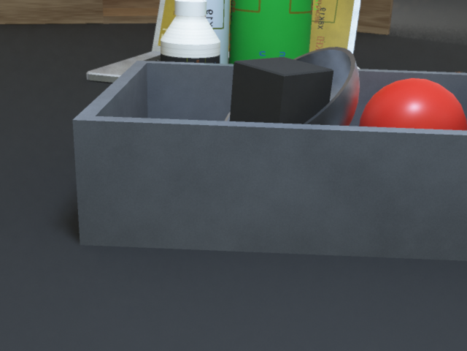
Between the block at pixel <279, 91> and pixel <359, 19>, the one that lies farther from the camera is pixel <359, 19>.
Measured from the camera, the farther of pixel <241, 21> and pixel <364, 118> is pixel <241, 21>.
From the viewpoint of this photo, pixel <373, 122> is 432 mm away.
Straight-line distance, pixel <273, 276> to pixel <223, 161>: 68 mm.
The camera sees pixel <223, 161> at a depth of 330 mm.
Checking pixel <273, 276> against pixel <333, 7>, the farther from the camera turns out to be pixel <333, 7>.
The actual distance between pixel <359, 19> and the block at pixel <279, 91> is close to 1154 mm.
